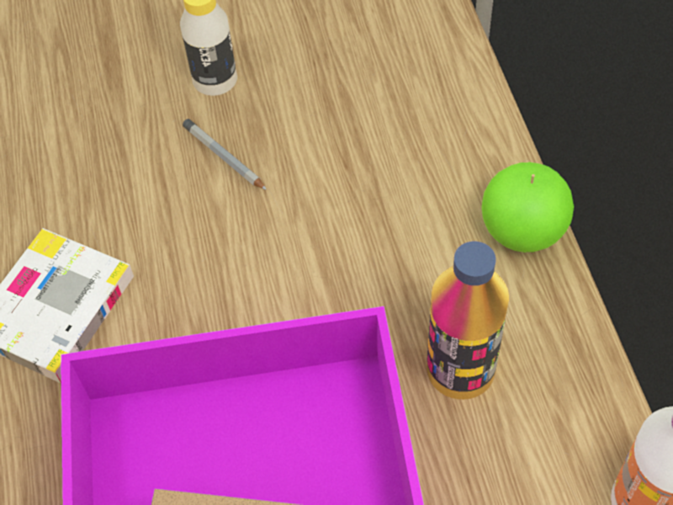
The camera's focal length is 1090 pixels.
Could you estimate how far the spot at pixel (560,462) is from the camera (inches)? Answer: roughly 34.7 in
What's the depth of the bottle at (208,46) in this frame (inches)? Answer: roughly 41.3 in
What's the z-distance of the pencil at (223,153) from the camera (inches)? Answer: roughly 41.5 in
Give the depth of the spot at pixel (532,73) relative to the camera. Give it in inches. Answer: roughly 85.1 in
